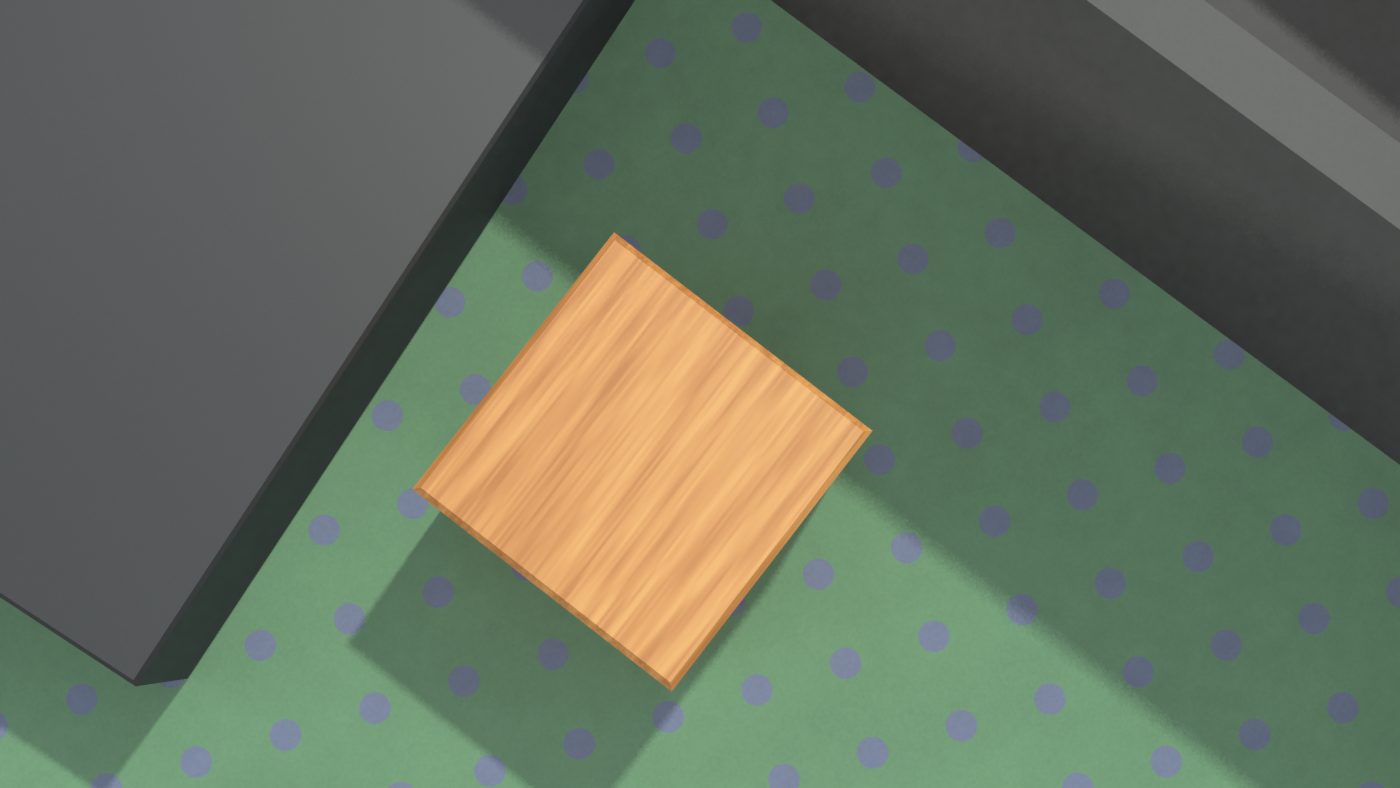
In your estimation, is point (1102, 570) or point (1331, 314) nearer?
point (1331, 314)

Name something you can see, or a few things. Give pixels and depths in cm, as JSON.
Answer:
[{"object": "cube", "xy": [642, 461], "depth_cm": 39.6}]

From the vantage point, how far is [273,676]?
44.8cm

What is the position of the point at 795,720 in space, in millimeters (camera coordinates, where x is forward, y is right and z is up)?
(448, 18, -62)

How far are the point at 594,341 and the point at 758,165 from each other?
7.5 cm

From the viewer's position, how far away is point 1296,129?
0.336 metres

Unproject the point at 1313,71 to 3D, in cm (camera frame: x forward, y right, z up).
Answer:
(45.6, 11.9, 6.3)

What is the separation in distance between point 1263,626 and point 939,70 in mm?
124

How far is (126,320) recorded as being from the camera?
1.346ft

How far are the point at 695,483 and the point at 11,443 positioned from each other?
0.120 metres

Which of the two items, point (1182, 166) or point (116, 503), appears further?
point (116, 503)

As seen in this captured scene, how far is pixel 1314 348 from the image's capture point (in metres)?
0.420

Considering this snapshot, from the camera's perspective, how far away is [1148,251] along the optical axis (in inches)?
17.21

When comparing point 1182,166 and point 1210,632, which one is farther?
point 1210,632

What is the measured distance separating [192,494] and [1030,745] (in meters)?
0.164

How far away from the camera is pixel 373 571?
0.450 meters

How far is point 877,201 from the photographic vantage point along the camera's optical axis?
456mm

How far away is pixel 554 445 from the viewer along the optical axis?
1.301ft
